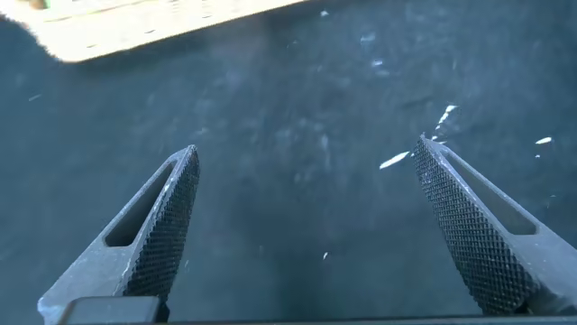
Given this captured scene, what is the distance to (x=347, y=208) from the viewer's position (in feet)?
1.030

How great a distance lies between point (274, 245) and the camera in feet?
0.972

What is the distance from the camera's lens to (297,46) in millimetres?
342

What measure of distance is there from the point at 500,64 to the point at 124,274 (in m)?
0.471

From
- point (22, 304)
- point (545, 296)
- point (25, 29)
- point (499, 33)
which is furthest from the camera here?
point (499, 33)

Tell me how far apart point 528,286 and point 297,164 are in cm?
25.4

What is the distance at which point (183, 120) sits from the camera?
1.011 ft

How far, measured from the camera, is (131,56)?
314mm

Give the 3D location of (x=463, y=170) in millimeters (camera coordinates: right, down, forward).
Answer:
(60, 3, 96)

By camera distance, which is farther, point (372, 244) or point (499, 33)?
point (499, 33)

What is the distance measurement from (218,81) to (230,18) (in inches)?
3.06

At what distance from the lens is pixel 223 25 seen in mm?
334

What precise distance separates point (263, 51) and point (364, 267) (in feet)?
0.860

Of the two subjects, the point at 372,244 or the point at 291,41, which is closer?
the point at 372,244

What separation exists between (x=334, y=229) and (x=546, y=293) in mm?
249

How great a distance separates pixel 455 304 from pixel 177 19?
0.423 meters

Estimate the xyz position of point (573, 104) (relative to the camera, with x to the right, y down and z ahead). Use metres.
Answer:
(0.383, -0.075, 0.380)

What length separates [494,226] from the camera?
7.7 cm

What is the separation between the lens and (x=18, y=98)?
0.949ft

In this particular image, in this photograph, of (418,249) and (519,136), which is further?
(519,136)

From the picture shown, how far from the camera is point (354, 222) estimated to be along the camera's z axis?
1.024ft

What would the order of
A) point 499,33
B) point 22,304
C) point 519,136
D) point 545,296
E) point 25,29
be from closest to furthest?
point 545,296, point 22,304, point 25,29, point 519,136, point 499,33

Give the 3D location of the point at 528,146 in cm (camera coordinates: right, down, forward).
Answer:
(30.7, -1.8, 35.9)
